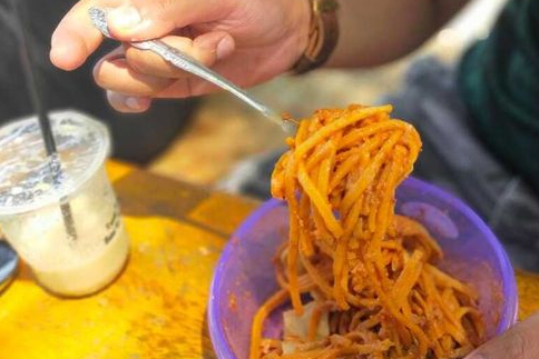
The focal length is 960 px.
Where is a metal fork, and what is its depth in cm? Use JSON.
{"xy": [194, 69], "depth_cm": 51.0}
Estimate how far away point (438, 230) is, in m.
0.563
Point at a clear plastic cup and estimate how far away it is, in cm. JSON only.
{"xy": [42, 196], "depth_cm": 53.6}
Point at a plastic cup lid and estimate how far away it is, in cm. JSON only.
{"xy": [29, 165], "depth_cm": 56.1}
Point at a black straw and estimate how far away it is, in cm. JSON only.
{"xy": [41, 113], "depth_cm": 55.6}
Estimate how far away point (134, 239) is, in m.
0.619
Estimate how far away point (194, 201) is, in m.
0.643
